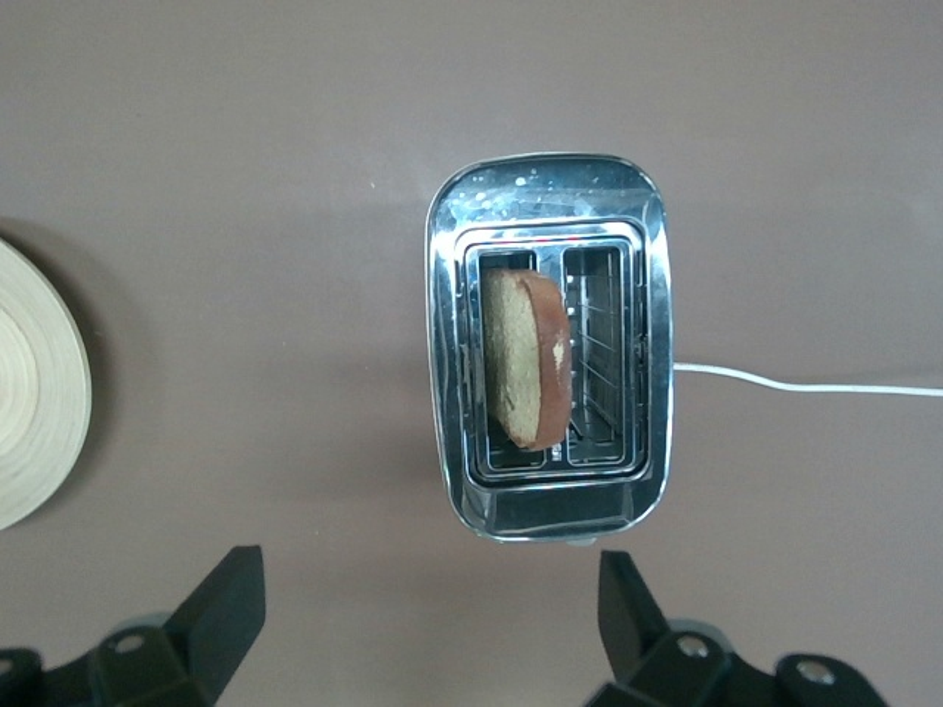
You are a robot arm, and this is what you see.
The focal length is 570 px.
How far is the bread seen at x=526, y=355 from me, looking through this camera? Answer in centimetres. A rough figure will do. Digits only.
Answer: 33
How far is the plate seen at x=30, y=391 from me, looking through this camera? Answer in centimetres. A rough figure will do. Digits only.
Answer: 52
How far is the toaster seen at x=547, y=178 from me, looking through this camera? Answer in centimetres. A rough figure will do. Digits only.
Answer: 34
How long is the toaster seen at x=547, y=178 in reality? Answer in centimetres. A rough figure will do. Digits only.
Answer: 25
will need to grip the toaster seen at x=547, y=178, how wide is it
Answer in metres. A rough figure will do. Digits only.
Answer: 0.16
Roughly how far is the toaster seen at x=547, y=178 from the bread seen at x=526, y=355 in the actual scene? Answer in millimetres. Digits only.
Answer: 109
